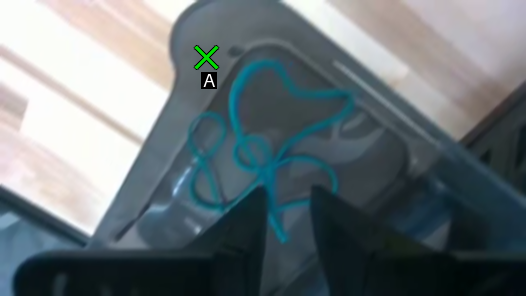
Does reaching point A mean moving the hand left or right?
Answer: left
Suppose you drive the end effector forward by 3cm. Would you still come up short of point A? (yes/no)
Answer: yes
